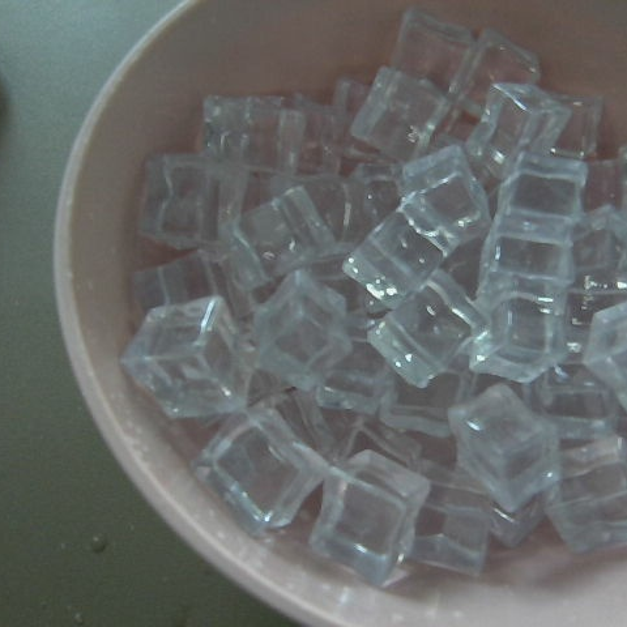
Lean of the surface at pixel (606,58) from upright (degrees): 41
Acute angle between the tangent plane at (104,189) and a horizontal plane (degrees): 81
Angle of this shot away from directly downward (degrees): 23
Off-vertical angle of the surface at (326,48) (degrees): 33
